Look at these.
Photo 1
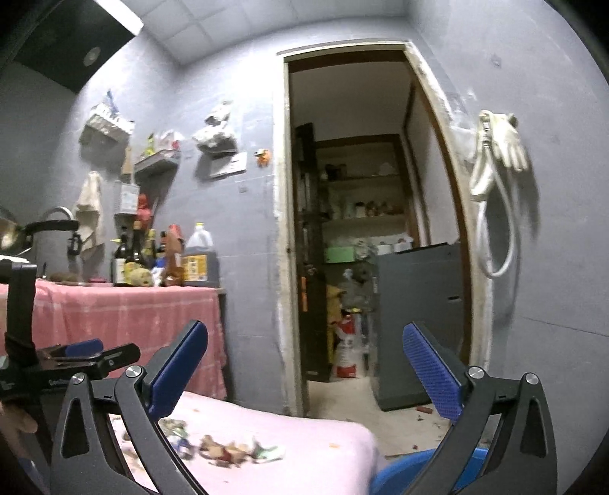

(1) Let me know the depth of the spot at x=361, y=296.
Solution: 160.5 cm
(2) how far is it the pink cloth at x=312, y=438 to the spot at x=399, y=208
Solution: 199.8 cm
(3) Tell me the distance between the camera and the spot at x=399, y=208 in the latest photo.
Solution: 195.0 cm
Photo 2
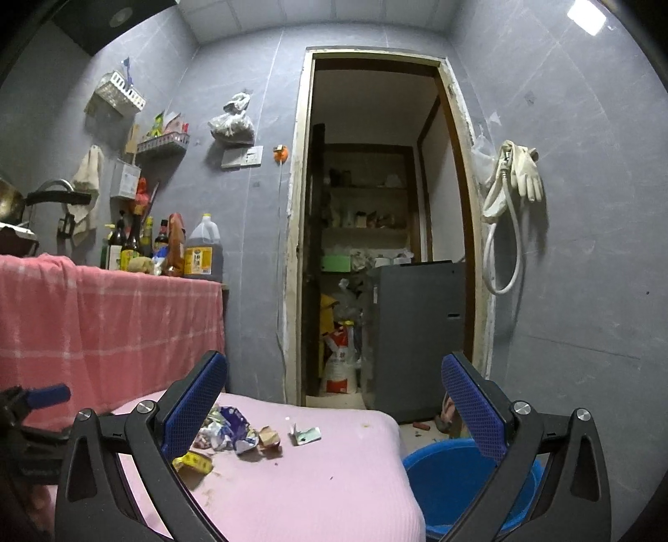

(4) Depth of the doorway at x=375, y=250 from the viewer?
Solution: 215.2 cm
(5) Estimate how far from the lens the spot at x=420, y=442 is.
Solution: 97.6 cm
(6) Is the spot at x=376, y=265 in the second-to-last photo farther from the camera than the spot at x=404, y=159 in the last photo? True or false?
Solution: false
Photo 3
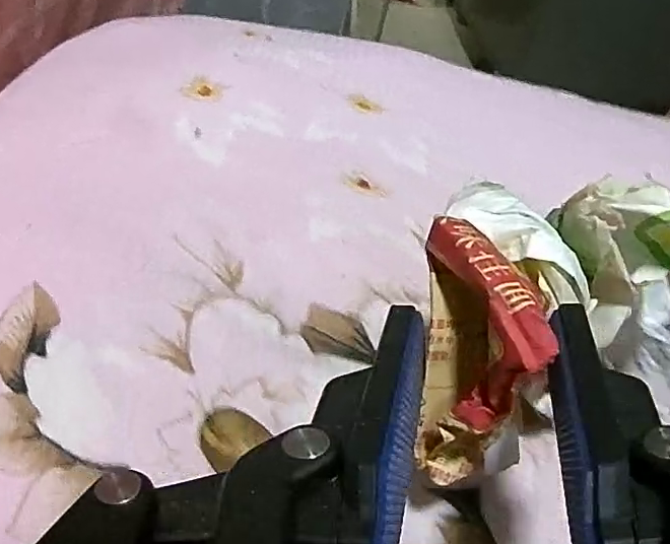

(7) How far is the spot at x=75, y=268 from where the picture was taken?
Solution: 16.9 cm
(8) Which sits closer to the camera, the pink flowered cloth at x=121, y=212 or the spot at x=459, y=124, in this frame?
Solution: the pink flowered cloth at x=121, y=212
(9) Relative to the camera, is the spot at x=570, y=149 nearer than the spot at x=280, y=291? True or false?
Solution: false
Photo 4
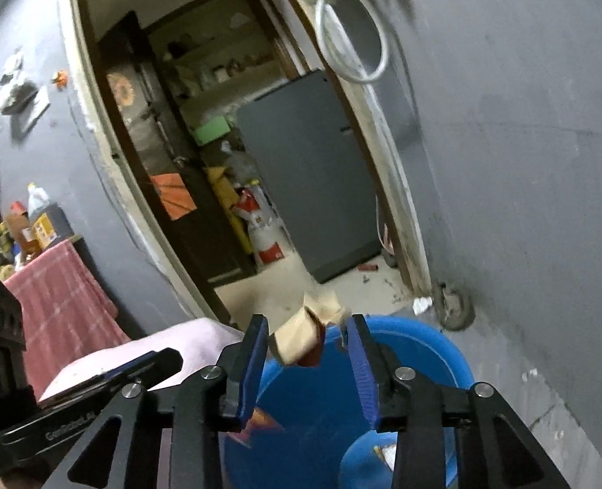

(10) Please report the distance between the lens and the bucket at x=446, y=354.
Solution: 22.6 cm
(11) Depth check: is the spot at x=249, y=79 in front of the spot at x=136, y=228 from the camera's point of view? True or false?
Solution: false
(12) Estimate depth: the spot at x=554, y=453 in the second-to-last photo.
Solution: 15.4 cm
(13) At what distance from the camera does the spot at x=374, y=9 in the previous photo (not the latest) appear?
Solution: 67.5 cm
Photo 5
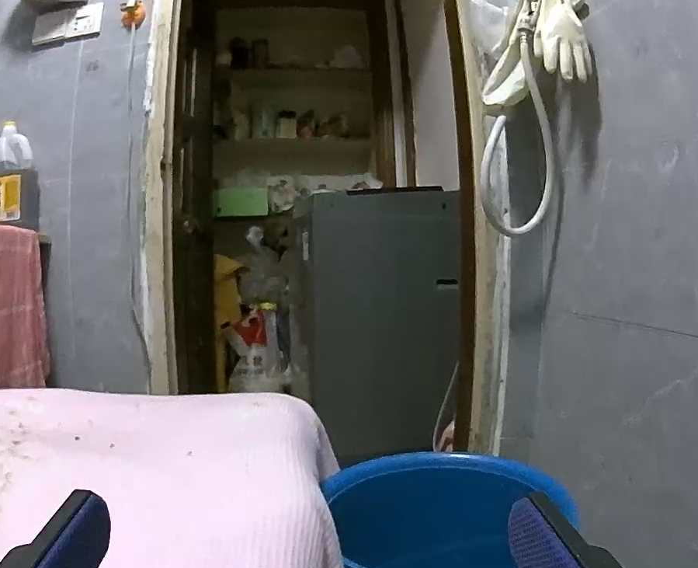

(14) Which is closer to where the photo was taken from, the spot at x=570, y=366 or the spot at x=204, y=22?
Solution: the spot at x=570, y=366
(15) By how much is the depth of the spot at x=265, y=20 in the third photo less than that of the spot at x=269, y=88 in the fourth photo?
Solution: 102.0 cm
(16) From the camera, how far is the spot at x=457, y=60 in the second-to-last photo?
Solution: 35.5 cm
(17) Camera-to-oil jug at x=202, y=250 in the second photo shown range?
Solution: 78.7 cm
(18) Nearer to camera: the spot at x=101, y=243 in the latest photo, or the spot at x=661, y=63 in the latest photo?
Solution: the spot at x=661, y=63 in the latest photo
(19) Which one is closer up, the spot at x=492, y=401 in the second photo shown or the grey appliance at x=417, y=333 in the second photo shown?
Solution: the spot at x=492, y=401 in the second photo shown
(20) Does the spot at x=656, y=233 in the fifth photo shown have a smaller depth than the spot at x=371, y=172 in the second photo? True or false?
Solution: true
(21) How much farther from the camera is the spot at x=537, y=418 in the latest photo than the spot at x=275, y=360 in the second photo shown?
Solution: 16.2 cm
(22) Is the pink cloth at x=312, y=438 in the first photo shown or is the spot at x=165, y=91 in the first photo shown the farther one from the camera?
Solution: the spot at x=165, y=91 in the first photo shown
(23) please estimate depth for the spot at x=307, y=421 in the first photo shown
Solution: 34.2 cm
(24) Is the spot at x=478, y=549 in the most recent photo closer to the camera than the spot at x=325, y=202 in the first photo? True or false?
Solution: true
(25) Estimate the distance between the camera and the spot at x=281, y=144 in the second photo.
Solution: 89.0 cm
